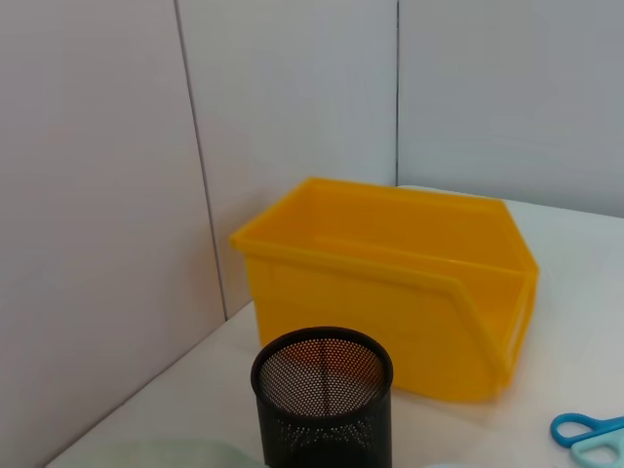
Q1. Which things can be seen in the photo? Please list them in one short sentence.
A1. The photo shows a yellow-orange bin, a black mesh cup, the blue handles of what appears to be a pair of scissors, pale rounded objects at the lower edge, a white surface and white panels.

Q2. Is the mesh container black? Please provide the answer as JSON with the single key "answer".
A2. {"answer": "yes"}

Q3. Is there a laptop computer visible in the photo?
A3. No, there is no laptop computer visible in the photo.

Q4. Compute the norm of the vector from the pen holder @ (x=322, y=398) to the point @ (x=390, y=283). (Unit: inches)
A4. 3.6 inches

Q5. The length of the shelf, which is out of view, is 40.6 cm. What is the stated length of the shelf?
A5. The stated length of the shelf is 40.6 cm.

